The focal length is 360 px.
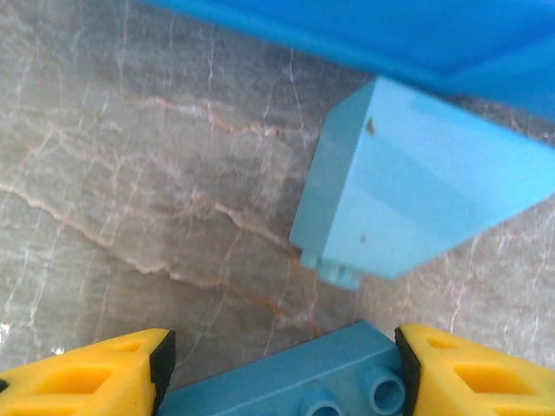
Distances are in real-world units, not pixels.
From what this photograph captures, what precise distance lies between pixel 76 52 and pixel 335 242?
3.12 inches

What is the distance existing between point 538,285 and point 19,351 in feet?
0.506

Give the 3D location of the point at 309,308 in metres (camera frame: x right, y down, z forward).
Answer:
(0.009, 0.029, 0.103)

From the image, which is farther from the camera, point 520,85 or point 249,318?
point 249,318

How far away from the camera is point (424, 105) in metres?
0.073

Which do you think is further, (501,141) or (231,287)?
(231,287)

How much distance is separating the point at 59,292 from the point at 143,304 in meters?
0.021

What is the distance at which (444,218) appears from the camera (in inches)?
2.93

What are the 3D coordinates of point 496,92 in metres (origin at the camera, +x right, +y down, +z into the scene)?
(0.048, -0.025, 0.078)

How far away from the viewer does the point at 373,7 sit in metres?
0.062

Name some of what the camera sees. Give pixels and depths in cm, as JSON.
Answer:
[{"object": "studded blue brick", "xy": [296, 408], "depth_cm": 8.2}, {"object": "bin wall", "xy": [370, 29], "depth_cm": 6.9}]

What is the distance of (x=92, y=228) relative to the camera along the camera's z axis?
0.092 m

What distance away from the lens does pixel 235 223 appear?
0.322 ft

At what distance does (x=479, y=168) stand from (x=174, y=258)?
0.249 ft

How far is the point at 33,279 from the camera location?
0.089m

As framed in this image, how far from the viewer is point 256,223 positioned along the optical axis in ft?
0.326

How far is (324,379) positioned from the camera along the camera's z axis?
0.273ft
